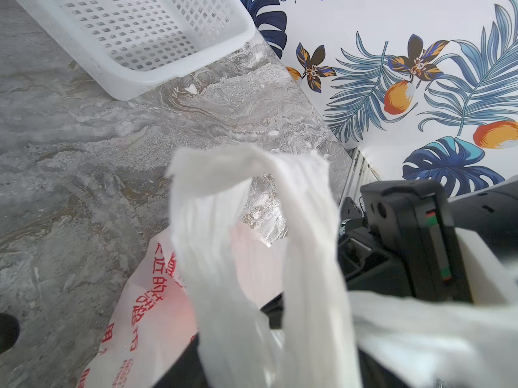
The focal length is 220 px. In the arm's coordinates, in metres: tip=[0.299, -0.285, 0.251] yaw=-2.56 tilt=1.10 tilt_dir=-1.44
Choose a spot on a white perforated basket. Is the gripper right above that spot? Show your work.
White perforated basket: pixel (138, 43)
Where the gripper would land: (158, 301)
Error right in the image ≈ -0.109 m
Error up in the image ≈ 0.329 m
Image right, in the arm's axes = (cos(yaw), sin(yaw)) = (cos(-2.56), sin(-2.56)) = (-0.836, -0.549)
Image up, in the arm's axes = (-sin(yaw), cos(yaw)) = (0.549, -0.836)
Move = error right × image right + error up × image up = -0.109 × (-0.836, -0.549) + 0.329 × (0.549, -0.836) = (0.272, -0.215) m
Goal = tip + move = (0.299, -0.285) + (0.272, -0.215) = (0.571, -0.500) m
Distance to move = √(0.272² + (-0.215)²) = 0.347 m
Lined up (within 0.02 m)? 0.347 ≥ 0.02, so no
